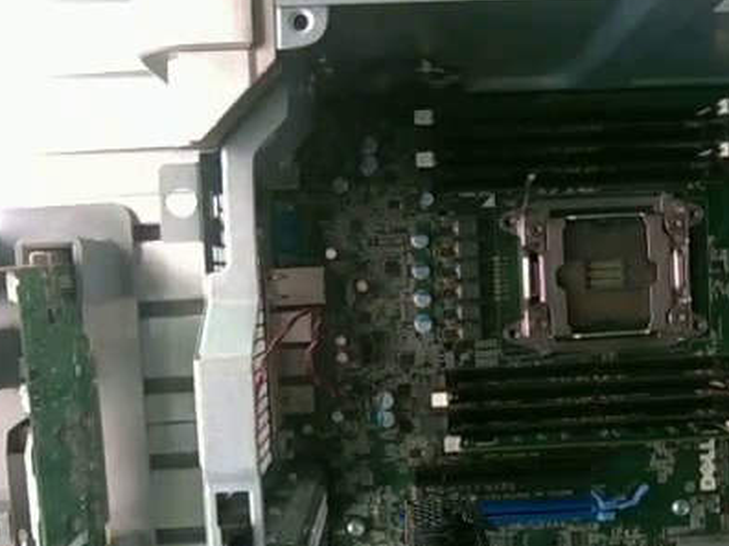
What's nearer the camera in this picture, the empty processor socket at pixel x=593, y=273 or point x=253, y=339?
point x=253, y=339
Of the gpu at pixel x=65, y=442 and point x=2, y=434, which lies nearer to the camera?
the gpu at pixel x=65, y=442
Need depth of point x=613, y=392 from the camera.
13.8 inches
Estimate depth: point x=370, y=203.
14.1 inches
